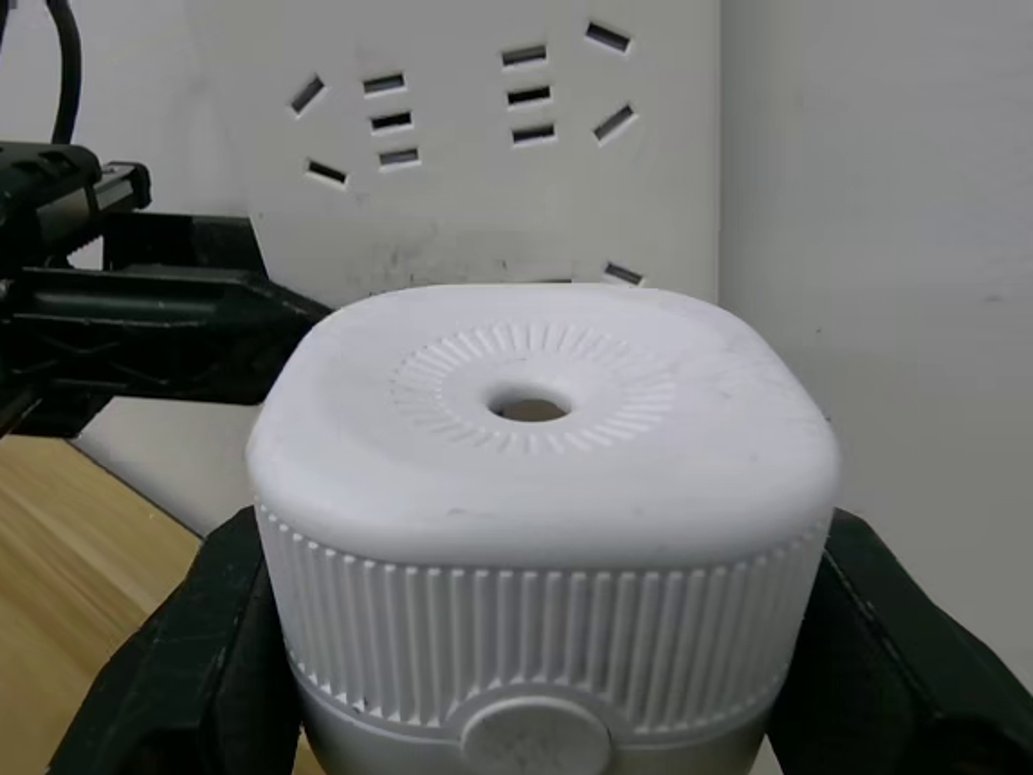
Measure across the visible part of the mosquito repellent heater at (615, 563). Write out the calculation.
True size ≈ 5.1 cm
Opposite edges: (266, 553), (817, 569)
Size in pixels = √((817 − 266)² + (569 − 553)²) = 551 px
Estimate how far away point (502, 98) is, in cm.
11.5
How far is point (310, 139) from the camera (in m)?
0.121
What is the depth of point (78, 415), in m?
0.142
